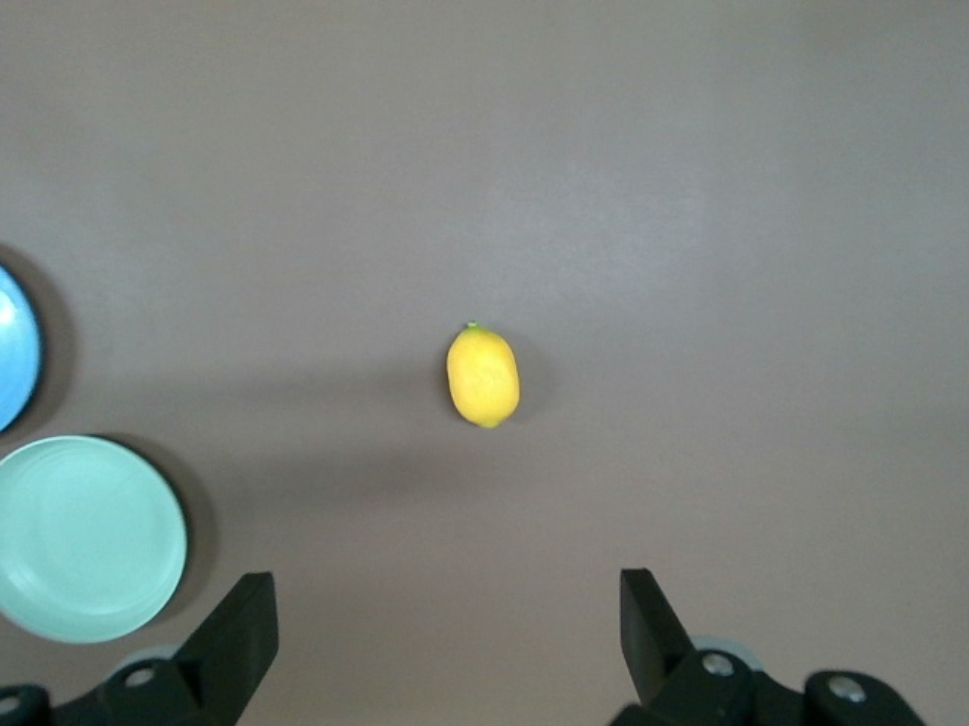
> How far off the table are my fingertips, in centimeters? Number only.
38.3
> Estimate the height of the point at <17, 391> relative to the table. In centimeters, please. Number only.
1.8
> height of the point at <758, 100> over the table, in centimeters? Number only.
0.0
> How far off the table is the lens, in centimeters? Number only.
53.8
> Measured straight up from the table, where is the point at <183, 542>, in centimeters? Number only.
1.5
